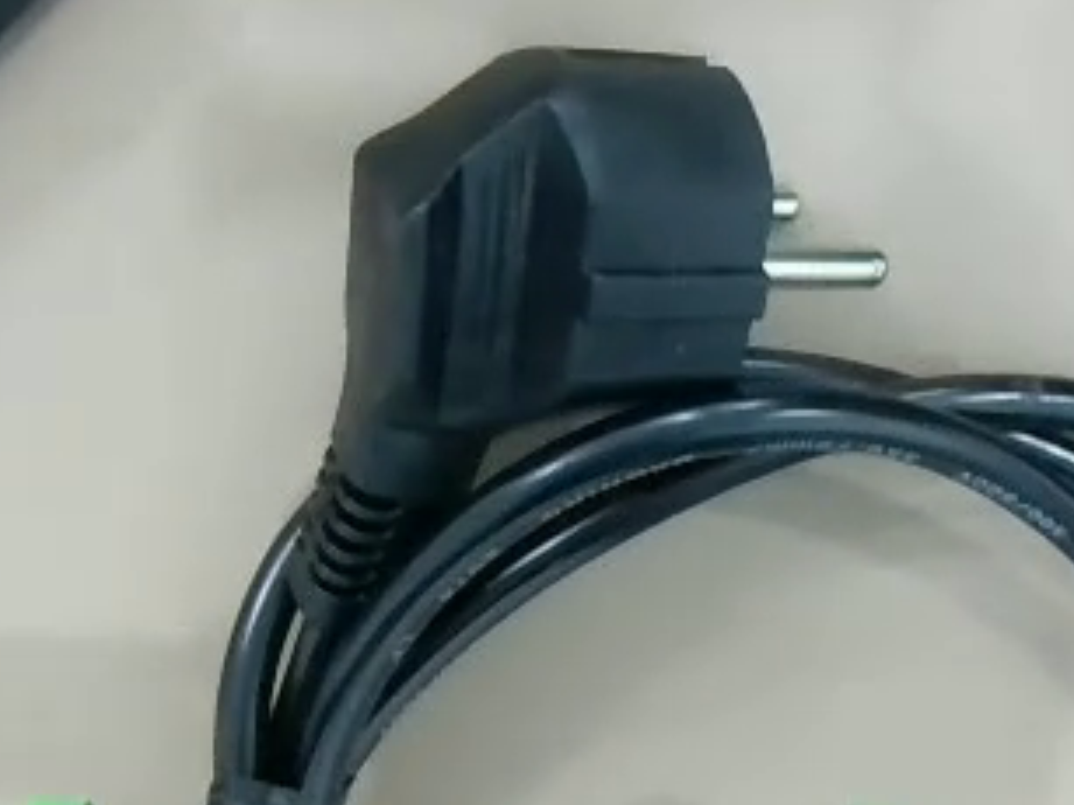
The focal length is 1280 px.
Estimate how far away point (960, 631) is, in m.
0.168
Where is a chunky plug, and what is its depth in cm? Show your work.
Location: (564, 267)
Edge pixels: (348, 348), (765, 148)
Size in the image = sqrt((765 - 348)**2 + (348 - 148)**2) = 462 px
Actual size ~ 4.6 cm
Distance from the camera = focal length * actual size / size in the image = 1280 * 4.6 / 462 = 12.7 cm
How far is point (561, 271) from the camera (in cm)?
11.8
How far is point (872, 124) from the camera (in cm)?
14.7
